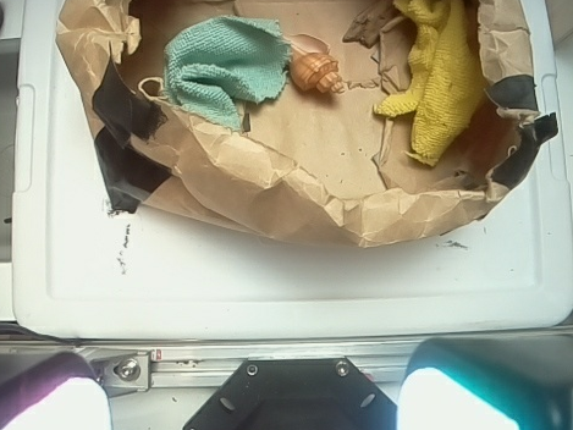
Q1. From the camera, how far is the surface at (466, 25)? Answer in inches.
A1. Around 11.0in.

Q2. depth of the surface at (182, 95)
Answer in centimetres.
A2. Around 27.1cm.

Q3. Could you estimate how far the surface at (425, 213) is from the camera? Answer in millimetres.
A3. Around 216mm.

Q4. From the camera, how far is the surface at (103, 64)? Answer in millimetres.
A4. Around 195mm.

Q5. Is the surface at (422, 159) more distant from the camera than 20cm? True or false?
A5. True.

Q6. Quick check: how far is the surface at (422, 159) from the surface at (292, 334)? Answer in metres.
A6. Around 0.159m.

